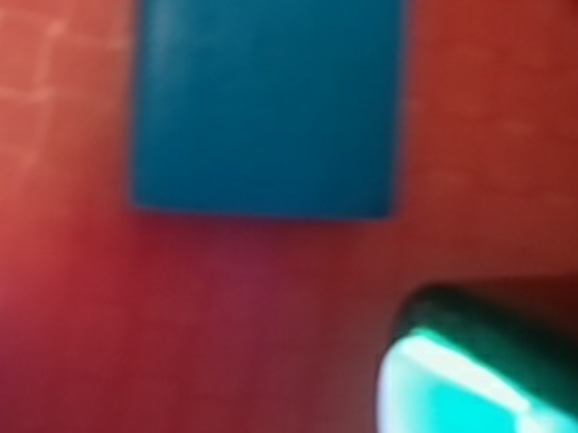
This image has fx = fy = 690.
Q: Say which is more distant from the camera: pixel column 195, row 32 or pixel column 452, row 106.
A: pixel column 452, row 106
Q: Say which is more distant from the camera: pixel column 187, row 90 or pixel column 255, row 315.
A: pixel column 255, row 315
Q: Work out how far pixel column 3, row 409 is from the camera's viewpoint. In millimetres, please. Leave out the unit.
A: 85
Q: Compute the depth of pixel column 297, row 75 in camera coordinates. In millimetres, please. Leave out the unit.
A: 76
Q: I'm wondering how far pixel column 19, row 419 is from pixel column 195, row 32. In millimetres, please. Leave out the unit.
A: 54
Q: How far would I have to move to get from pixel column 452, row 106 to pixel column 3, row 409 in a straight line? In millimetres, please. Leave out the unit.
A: 71
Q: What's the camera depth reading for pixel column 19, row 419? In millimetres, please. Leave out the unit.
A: 85
